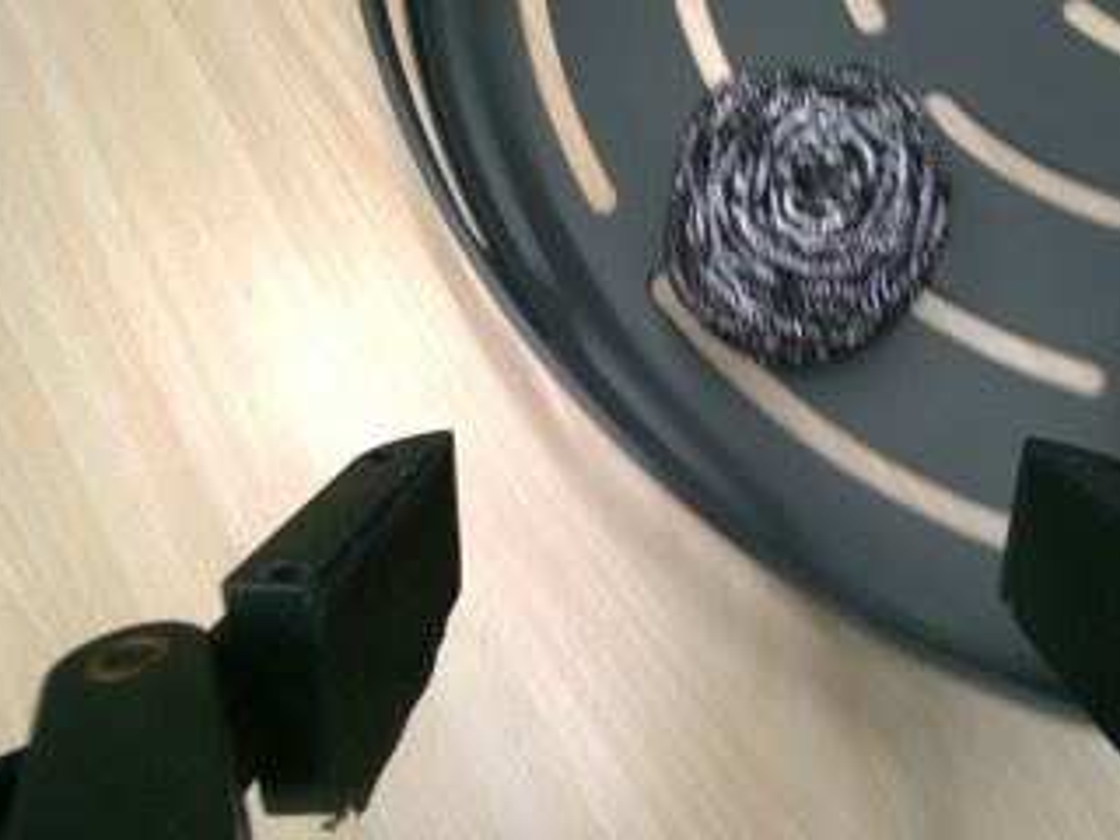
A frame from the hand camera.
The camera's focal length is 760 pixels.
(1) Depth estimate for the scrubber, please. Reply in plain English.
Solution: The z-distance from the camera to the scrubber is 6.1 inches.
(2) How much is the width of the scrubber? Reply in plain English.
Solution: The true width of the scrubber is 2.3 inches.
